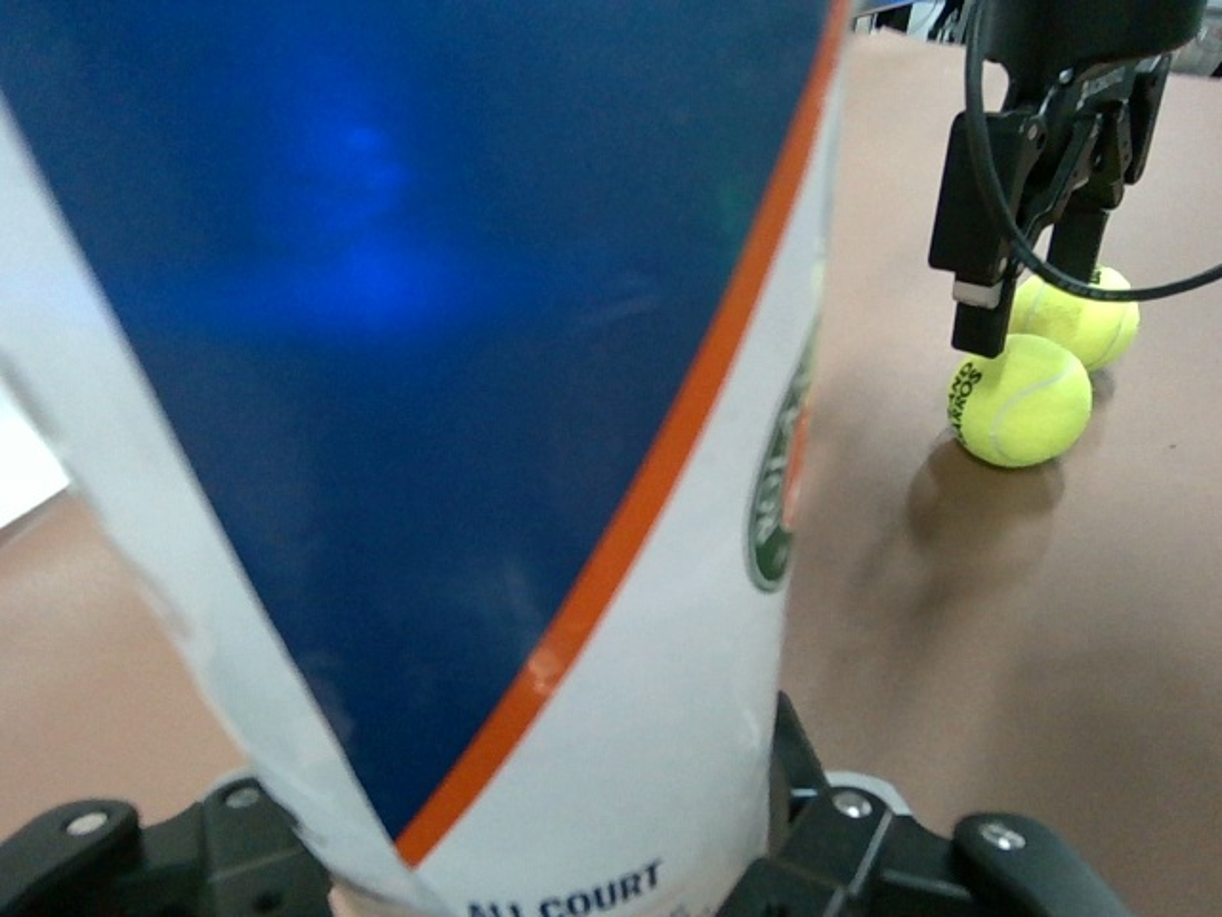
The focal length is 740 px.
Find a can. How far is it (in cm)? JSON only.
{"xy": [409, 310], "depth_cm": 5.7}
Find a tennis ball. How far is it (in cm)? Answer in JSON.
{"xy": [1020, 402], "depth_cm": 36.2}
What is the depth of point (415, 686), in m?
0.073
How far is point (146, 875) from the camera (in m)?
0.101
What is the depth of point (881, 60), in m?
0.942
